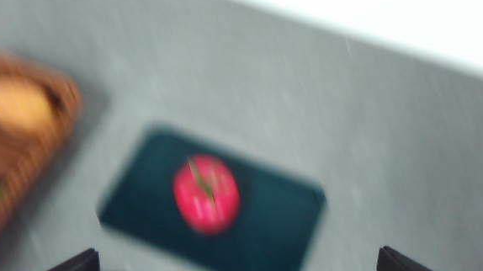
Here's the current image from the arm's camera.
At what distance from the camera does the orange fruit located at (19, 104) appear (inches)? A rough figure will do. The orange fruit located at (19, 104) sits about 18 in away.
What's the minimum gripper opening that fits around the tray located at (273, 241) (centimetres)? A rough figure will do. Best guess: 15 cm.
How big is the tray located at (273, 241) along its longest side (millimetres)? My estimate is 259 mm.
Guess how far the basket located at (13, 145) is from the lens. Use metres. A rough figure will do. 0.51 m or so.
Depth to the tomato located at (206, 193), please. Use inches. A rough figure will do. About 17 in.
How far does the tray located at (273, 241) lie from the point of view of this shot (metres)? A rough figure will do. 0.48 m or so.
